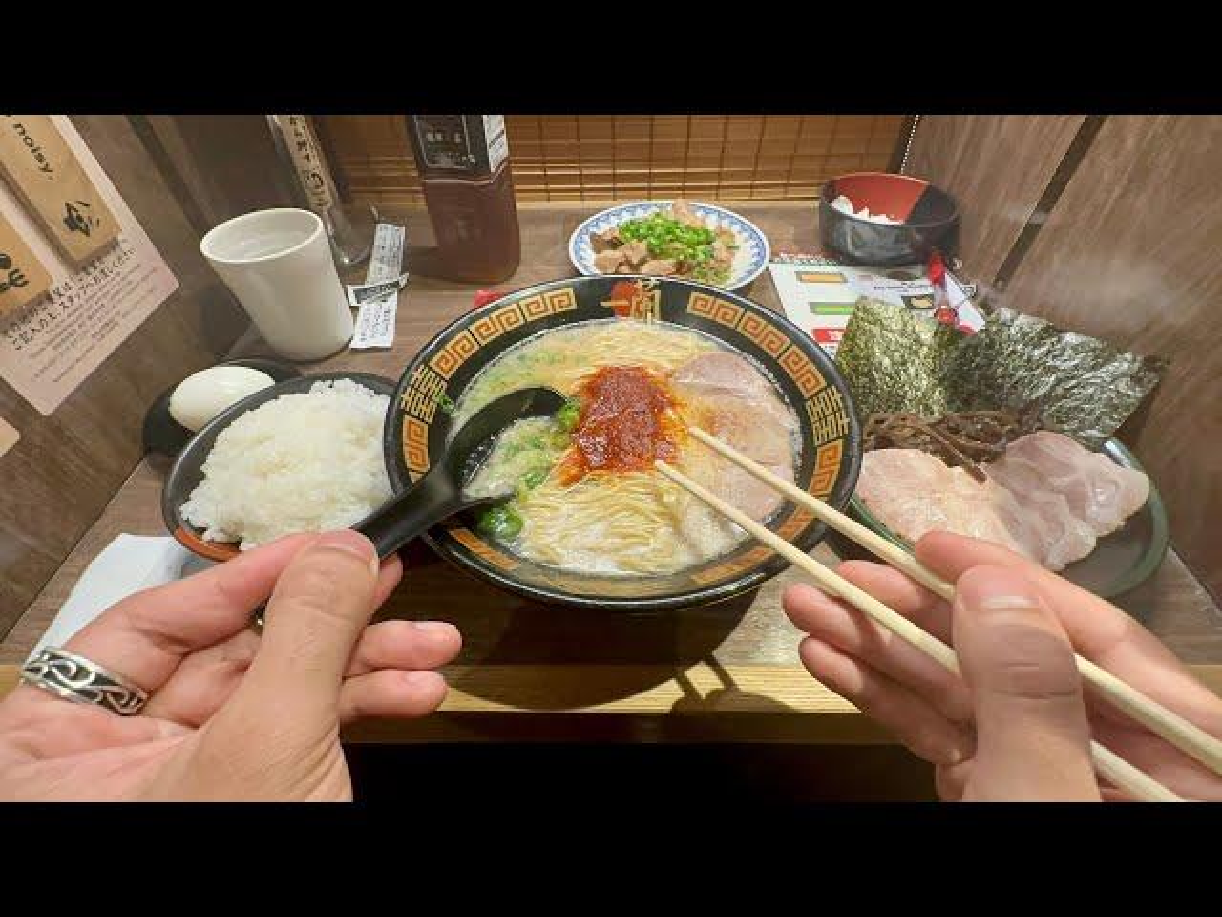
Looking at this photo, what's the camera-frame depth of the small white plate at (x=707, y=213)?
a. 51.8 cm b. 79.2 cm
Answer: a
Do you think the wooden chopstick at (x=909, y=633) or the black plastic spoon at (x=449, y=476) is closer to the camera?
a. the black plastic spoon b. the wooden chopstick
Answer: b
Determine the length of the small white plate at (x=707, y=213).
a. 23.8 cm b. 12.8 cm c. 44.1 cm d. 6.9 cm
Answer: b
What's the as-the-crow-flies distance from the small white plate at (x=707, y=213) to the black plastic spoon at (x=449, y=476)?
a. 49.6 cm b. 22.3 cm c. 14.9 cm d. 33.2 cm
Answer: d
